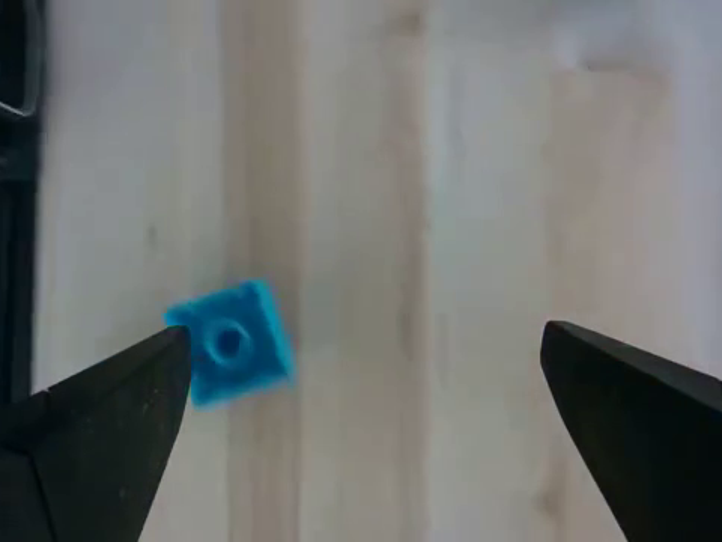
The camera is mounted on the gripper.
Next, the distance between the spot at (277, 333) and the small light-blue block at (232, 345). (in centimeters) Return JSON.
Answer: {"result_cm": 1.4}
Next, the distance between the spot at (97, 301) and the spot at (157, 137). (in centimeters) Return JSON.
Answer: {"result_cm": 6.3}
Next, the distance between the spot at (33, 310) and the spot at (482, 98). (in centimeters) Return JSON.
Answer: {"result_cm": 17.7}
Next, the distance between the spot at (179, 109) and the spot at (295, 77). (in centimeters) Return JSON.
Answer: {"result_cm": 4.3}
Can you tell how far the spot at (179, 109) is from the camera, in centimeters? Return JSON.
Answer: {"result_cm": 17.3}
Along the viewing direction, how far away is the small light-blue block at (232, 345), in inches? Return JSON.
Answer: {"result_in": 5.9}
